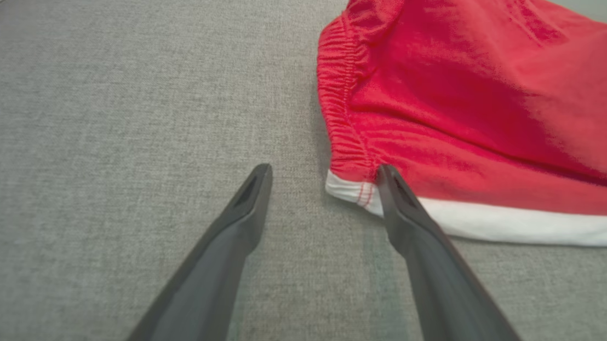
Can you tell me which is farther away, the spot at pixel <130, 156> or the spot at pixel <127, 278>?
the spot at pixel <130, 156>

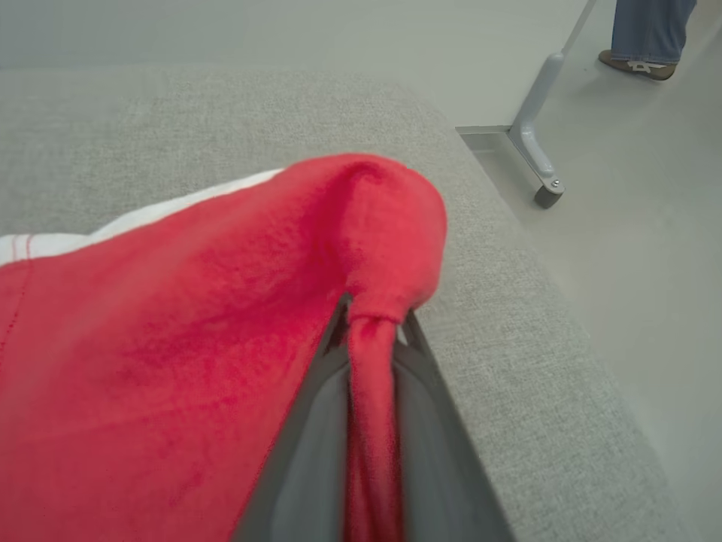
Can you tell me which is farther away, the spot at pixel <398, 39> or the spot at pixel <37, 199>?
the spot at pixel <398, 39>

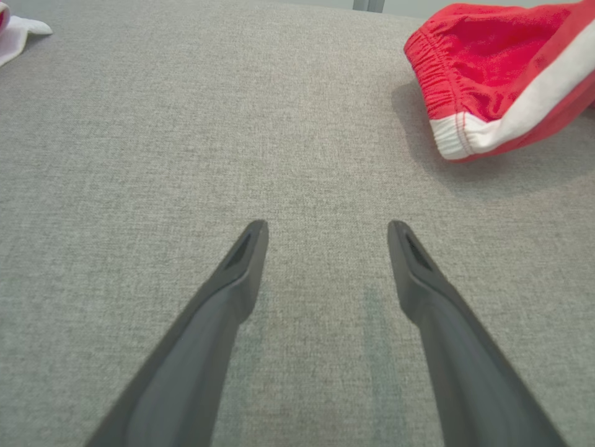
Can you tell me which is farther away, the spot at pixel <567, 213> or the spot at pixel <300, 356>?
the spot at pixel <567, 213>

